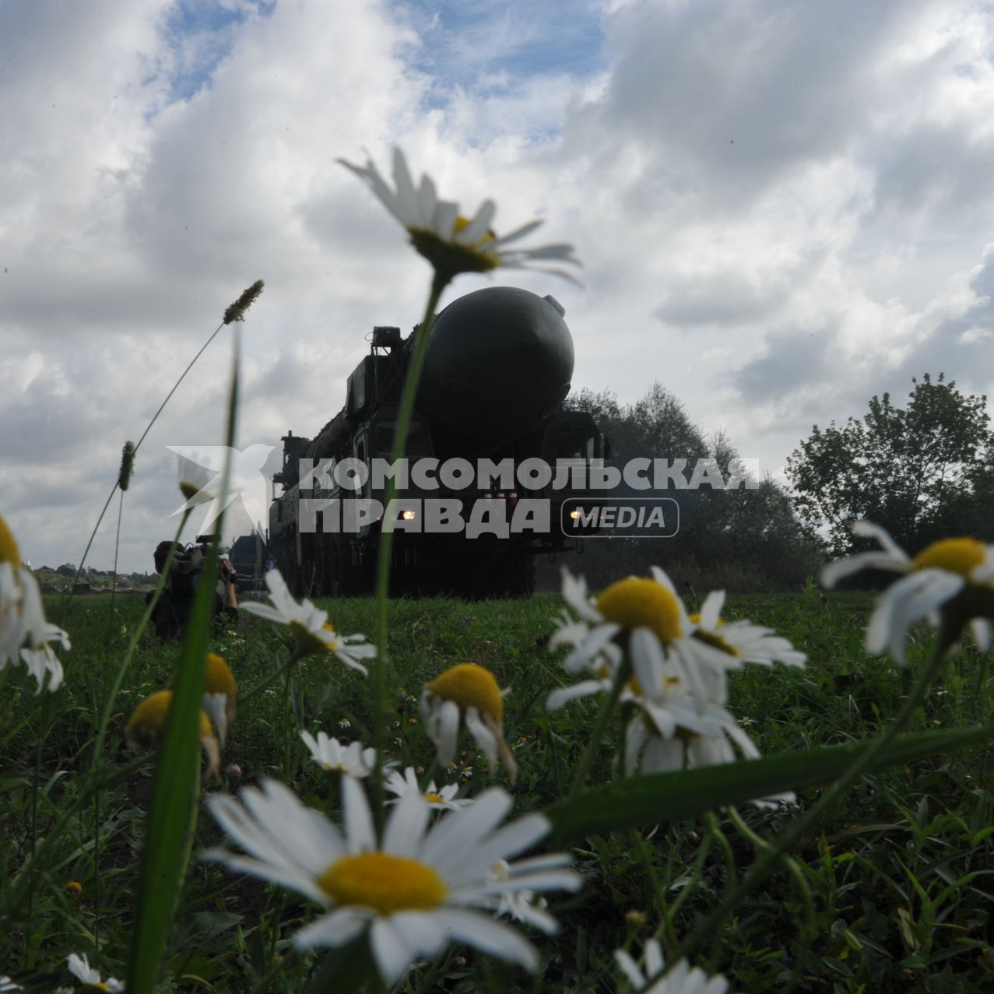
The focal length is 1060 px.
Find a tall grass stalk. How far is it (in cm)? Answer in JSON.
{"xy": [178, 755], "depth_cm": 34.8}
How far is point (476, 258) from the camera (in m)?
0.395
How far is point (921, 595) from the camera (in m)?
0.367
